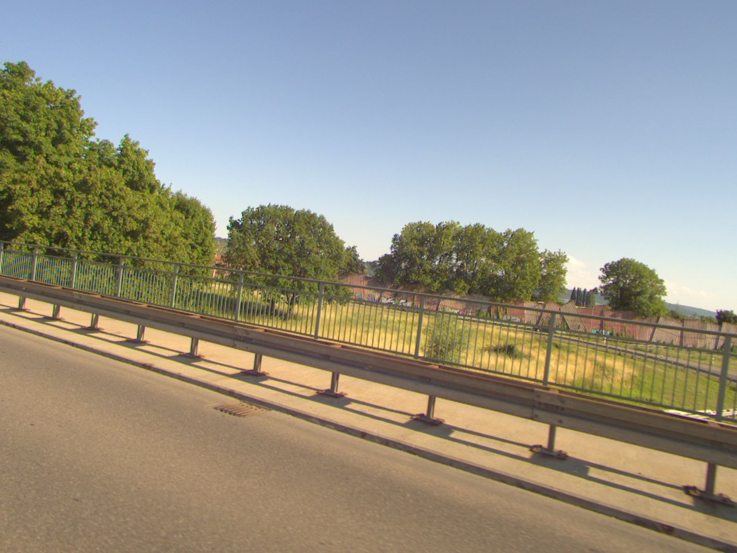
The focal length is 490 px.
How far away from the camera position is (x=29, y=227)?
818 inches

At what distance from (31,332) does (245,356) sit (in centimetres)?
376

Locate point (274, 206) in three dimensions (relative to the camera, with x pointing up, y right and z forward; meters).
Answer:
(9.36, -13.72, 68.41)

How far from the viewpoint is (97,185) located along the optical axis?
862 inches

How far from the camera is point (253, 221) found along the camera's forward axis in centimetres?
6435

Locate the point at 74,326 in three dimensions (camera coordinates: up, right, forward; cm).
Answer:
(-91, -568, 914)

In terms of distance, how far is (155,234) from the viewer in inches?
924

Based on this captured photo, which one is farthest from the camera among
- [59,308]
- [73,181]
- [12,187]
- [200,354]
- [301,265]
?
[301,265]

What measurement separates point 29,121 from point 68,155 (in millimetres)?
2583

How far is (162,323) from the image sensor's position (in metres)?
7.52

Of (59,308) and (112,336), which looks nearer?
(112,336)

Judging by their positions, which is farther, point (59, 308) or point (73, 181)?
point (73, 181)

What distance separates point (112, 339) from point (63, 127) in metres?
22.4

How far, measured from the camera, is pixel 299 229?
6308cm

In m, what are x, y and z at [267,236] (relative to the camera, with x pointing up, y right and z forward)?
(5.65, -15.45, 72.16)

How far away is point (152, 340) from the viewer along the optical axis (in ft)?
28.4

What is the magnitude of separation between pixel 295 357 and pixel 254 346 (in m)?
0.69

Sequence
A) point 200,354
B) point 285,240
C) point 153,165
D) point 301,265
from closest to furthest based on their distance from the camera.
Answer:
point 200,354 < point 153,165 < point 301,265 < point 285,240

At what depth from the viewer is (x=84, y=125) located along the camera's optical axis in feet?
91.3

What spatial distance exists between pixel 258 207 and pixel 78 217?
158 feet

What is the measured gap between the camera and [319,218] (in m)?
67.8

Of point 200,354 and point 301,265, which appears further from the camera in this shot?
point 301,265

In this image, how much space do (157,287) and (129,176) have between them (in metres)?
16.0
